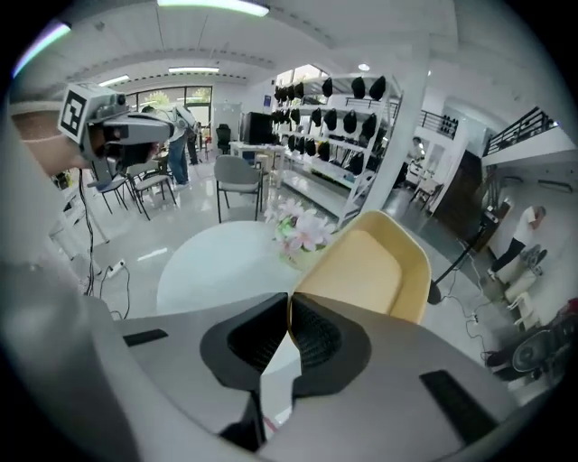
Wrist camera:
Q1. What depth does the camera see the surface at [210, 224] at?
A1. 157.4 centimetres

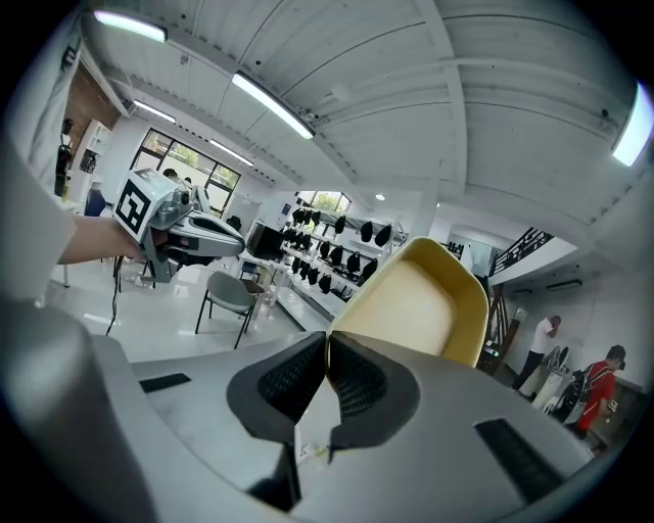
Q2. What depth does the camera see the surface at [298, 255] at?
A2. 251.8 centimetres

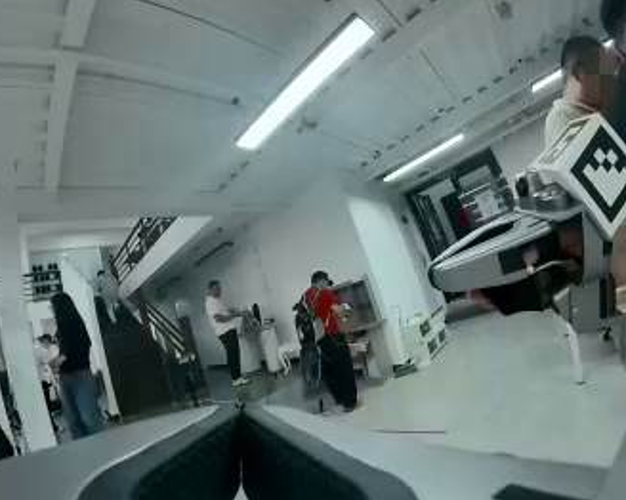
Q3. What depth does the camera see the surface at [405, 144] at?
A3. 411.9 centimetres

